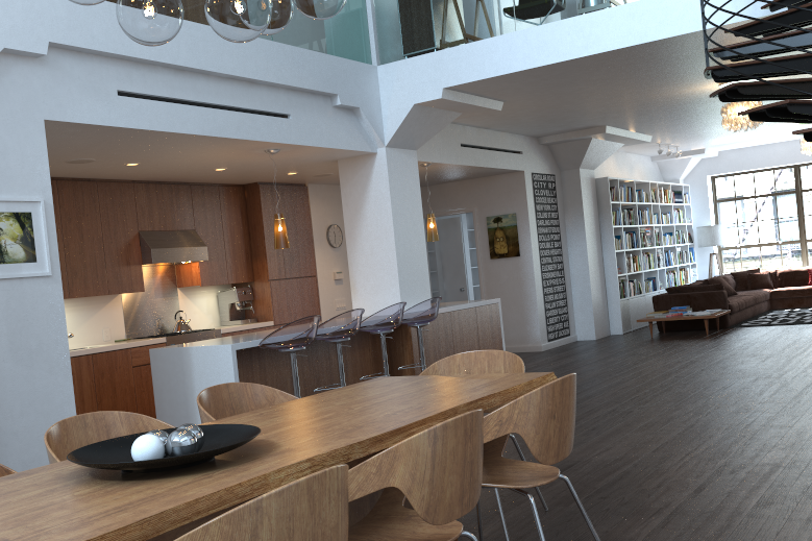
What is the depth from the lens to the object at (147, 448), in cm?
281.1
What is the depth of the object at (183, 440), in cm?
283.7
